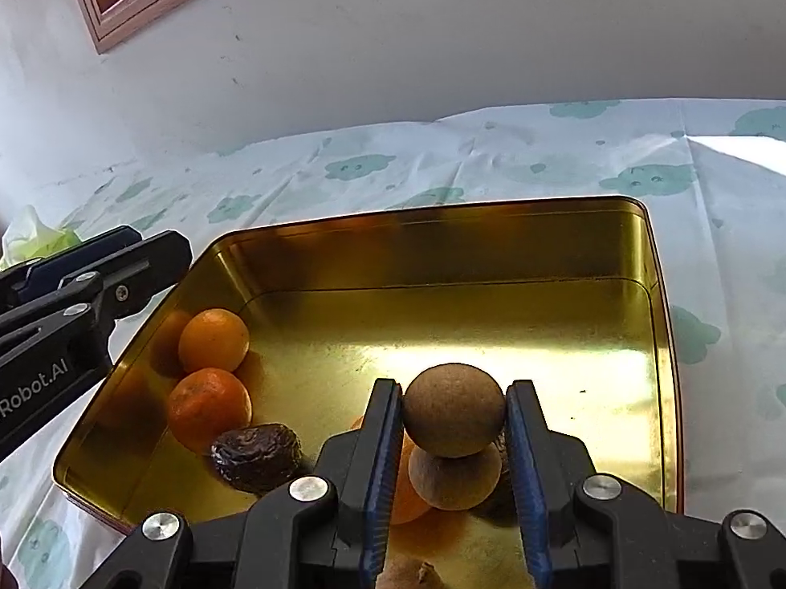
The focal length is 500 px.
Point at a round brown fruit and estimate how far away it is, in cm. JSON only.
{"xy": [452, 402], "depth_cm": 11.1}
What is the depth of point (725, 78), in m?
0.446
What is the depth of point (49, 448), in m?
0.227
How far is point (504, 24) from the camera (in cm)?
50.0
